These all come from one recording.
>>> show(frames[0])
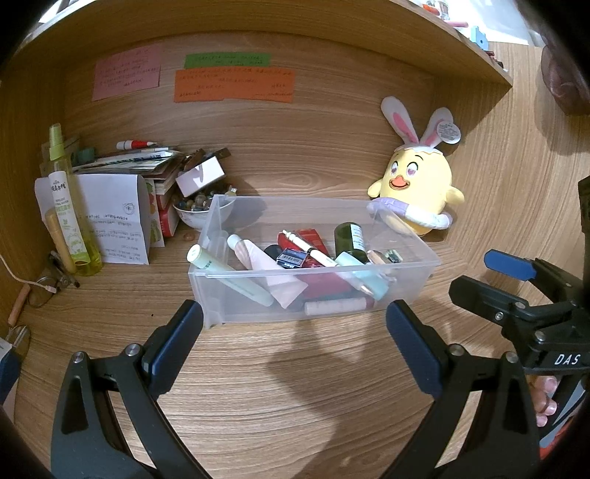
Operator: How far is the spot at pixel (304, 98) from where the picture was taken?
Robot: Roughly 34.8 cm.
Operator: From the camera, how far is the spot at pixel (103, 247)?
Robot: Roughly 24.9 cm.
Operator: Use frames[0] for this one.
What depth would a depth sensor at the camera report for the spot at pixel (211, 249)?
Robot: Roughly 22.6 cm.
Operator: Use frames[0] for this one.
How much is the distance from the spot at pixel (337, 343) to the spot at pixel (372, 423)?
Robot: Roughly 9.3 cm.
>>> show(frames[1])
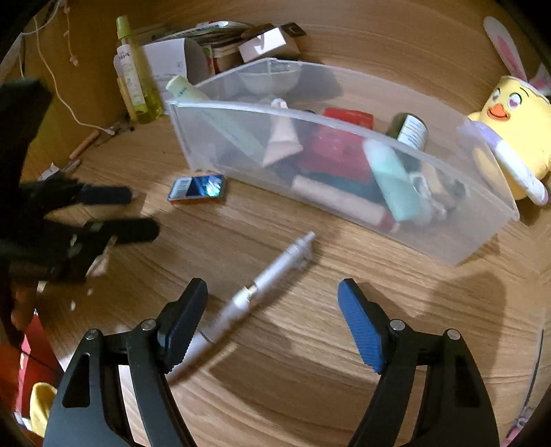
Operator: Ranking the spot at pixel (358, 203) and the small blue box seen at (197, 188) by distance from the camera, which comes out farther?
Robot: The small blue box seen at (197, 188).
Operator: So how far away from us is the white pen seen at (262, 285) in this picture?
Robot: Roughly 11.6 cm.
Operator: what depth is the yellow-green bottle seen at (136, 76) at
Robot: Roughly 22.1 cm.
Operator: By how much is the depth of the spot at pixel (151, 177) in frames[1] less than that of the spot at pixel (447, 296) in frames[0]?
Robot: 7.6 cm.
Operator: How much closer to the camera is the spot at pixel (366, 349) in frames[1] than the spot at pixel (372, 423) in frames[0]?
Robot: 6.4 cm.
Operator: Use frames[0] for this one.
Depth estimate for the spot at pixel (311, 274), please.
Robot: Roughly 18.9 cm.
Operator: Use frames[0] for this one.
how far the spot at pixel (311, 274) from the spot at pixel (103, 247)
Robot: Roughly 30.7 cm.
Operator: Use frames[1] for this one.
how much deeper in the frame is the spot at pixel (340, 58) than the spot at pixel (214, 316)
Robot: Roughly 13.3 cm.
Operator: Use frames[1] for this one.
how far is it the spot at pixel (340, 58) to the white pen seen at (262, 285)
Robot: Roughly 35.3 cm.
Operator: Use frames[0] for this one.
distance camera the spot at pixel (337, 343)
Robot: Roughly 20.9 cm.
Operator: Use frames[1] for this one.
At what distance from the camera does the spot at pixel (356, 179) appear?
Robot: Roughly 11.6 cm.
